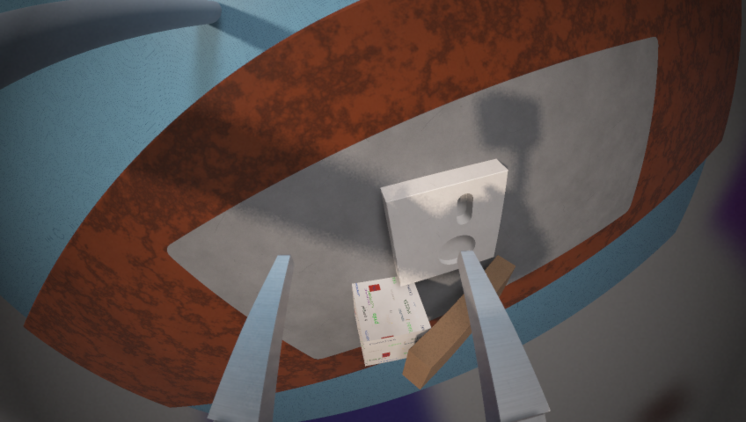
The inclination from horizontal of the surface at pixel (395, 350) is 0 degrees.
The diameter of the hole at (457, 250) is 4 cm.
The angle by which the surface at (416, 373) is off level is 58 degrees.
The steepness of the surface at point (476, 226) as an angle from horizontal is 0 degrees.
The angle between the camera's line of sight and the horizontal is 50 degrees.
